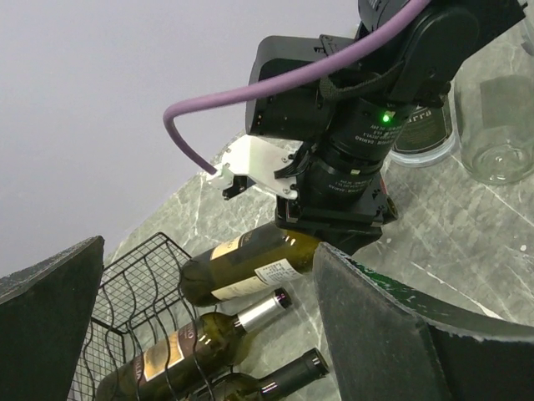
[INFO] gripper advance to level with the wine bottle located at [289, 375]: 0.021 m
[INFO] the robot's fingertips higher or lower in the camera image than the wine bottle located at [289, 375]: higher
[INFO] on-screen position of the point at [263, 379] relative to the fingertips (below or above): below
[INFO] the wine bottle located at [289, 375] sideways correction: 0.078 m to the right
